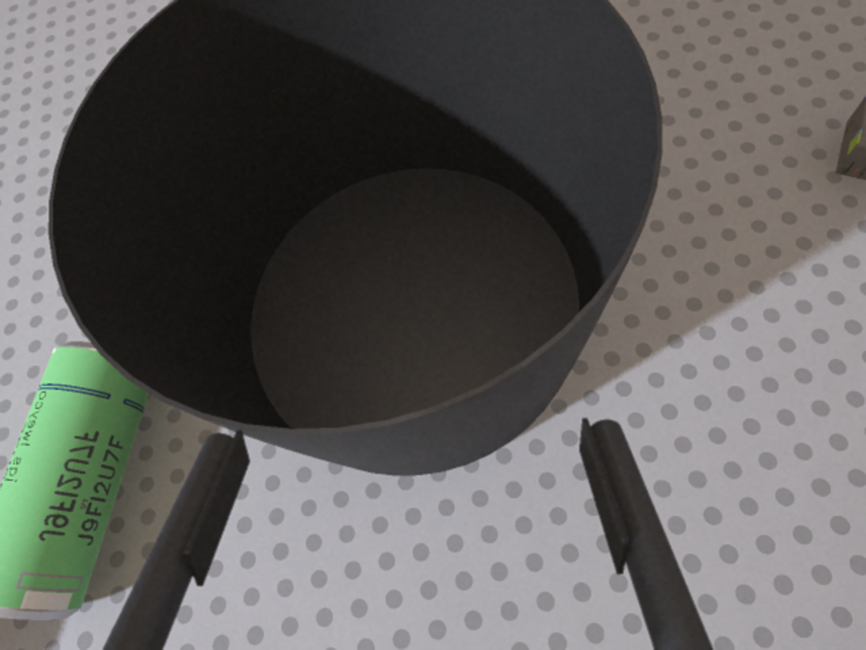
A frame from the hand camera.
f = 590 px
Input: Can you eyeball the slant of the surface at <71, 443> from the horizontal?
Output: 33 deg
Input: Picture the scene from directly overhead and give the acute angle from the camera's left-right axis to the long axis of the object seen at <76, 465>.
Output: 83 deg
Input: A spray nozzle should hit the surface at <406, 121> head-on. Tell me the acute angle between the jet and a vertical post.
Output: 85 deg
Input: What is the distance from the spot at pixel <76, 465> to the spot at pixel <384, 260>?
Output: 0.20 m
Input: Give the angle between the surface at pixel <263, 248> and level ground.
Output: 84 deg
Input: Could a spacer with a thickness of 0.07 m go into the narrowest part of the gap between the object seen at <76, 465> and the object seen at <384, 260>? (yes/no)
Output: no
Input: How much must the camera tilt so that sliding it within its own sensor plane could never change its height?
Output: 24 deg
